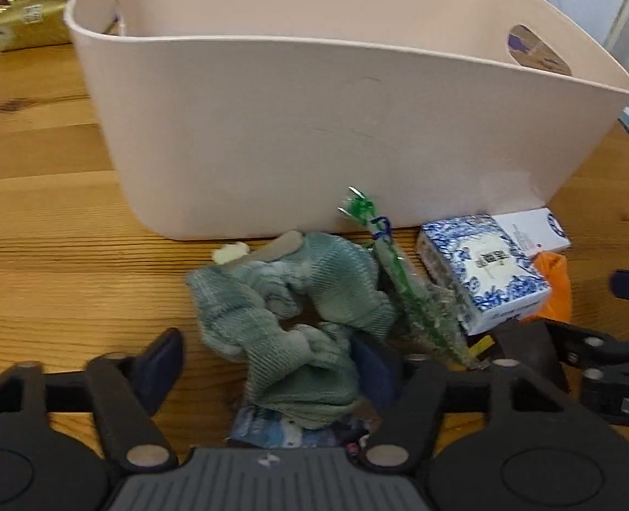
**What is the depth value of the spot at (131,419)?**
6.8 centimeters

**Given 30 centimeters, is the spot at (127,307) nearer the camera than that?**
Yes

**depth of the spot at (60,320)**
16.0 centimeters

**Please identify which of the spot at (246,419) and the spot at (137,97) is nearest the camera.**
The spot at (137,97)

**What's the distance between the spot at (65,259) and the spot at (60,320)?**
3.4 centimeters

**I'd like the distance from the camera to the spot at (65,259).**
17.7 centimeters

